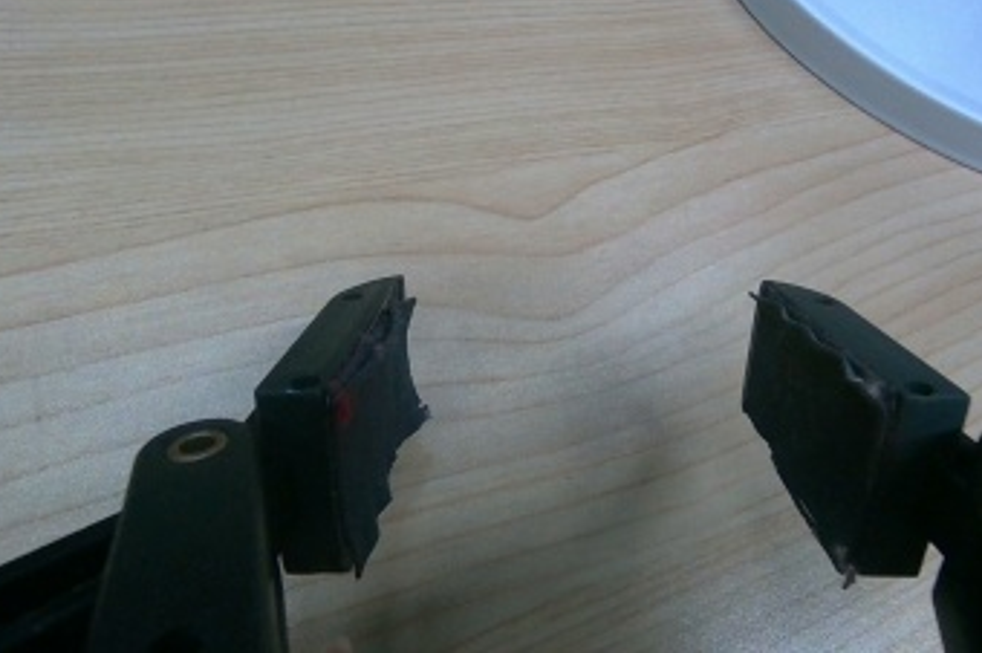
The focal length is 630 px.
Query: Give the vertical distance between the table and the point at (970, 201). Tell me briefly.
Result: Relative to the table, the height of the point at (970, 201) is 0 centimeters.
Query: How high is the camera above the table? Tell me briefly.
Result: The lens's height over the table is 11 centimeters.
